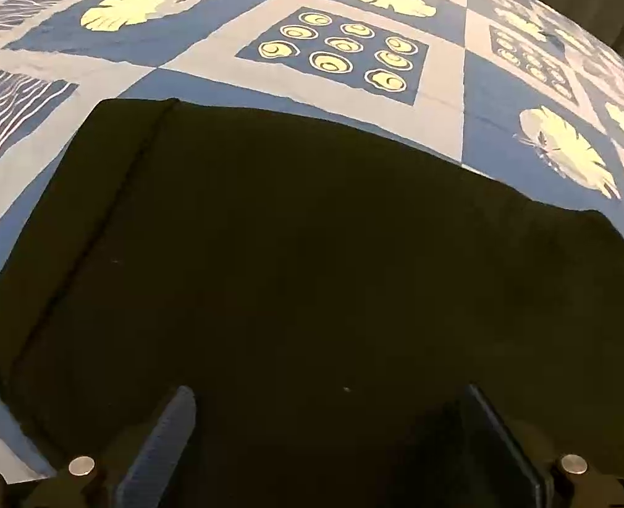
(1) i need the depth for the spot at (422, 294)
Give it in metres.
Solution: 0.145 m
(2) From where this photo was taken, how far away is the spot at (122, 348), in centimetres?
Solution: 11.6 cm
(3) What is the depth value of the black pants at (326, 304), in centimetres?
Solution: 13.7 cm
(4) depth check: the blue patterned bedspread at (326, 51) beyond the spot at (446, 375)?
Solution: yes
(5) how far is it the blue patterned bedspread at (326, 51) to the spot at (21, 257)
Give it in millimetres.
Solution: 276 mm
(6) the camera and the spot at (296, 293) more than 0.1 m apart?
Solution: yes
